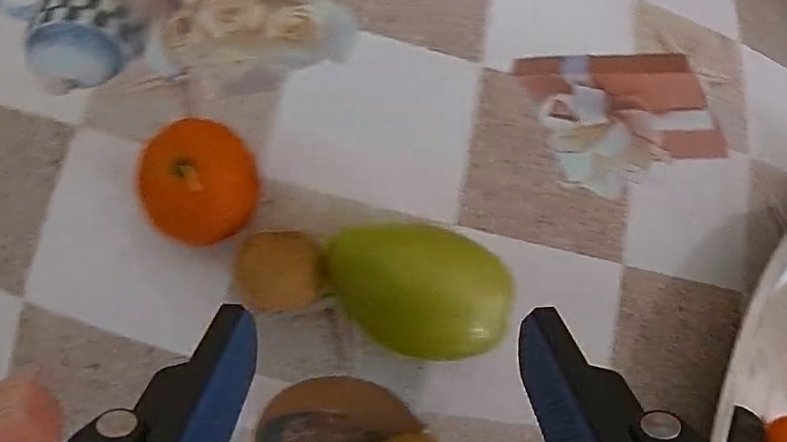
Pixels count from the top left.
Sweeping the gripper from the image's right edge toward its left edge, which object does it meet first, the green pear or the small brown fruit at (280, 272)?
Answer: The green pear
If objects in the photo were listed from top to bottom, which of the small brown fruit at (280, 272) or the orange at (199, 179) would come earlier?
Answer: The orange
In a coordinate system for this image where y increases upward, would the green pear get a higher y value than the orange at (199, 179)?
Answer: No
Suppose the image is rotated so its left edge becomes the top edge. Would the orange at (199, 179) be below or above the green pear?
Answer: Above
